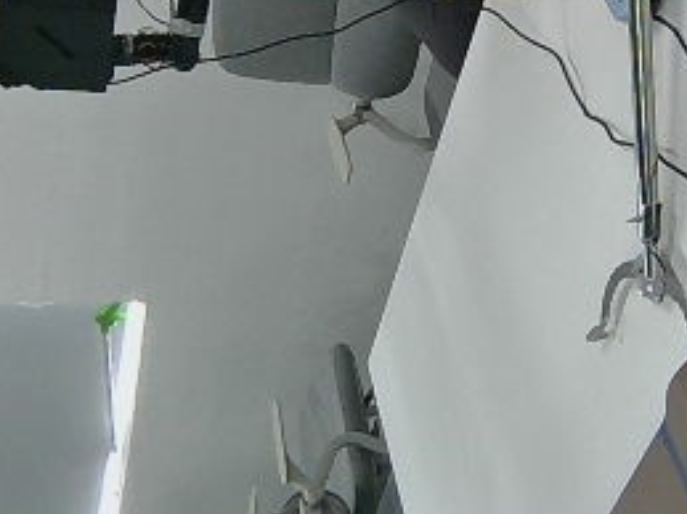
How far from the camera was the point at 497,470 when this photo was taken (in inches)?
54.44

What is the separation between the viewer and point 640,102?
993 mm

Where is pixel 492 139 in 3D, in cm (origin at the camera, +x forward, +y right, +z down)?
(138.9, 16.9, -13.4)

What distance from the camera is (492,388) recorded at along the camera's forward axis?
4.584ft

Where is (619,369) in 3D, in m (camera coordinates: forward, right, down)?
(1.109, 0.249, 0.102)

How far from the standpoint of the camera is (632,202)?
108.1 cm

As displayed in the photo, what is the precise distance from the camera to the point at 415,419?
1650mm

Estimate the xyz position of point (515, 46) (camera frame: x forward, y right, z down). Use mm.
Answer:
(1318, 188, -230)

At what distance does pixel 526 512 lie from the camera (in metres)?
1.306

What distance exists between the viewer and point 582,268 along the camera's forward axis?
1.174 meters

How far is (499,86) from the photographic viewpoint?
1.361 m

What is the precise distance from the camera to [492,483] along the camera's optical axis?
55.11 inches
